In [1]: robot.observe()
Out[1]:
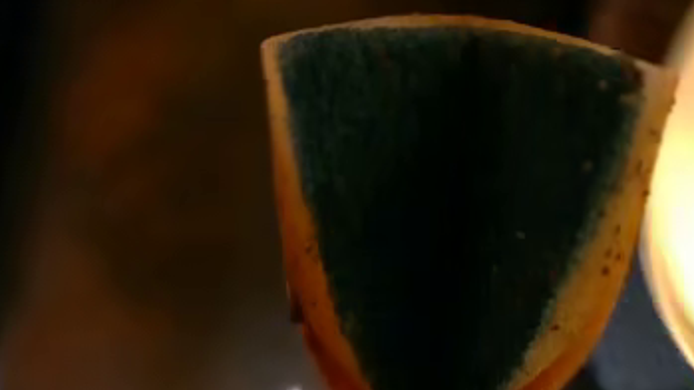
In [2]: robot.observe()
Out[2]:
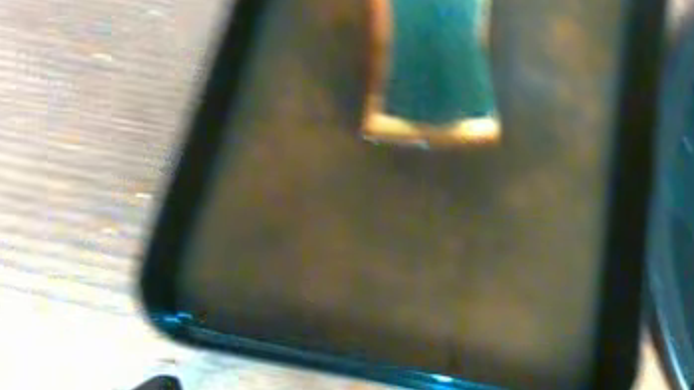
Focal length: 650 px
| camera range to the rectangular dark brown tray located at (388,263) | 27.3 cm |
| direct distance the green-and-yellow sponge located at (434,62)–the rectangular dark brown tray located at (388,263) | 8.6 cm |
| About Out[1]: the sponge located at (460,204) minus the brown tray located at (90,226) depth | -16.7 cm |
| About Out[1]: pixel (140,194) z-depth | 23.5 cm |
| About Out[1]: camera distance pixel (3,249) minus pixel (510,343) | 17.1 cm |
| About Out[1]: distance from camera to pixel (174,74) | 23.0 cm |
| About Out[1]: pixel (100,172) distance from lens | 23.6 cm |
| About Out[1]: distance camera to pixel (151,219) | 23.5 cm |
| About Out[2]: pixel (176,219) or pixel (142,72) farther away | pixel (142,72) |
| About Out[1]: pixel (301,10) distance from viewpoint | 22.2 cm |
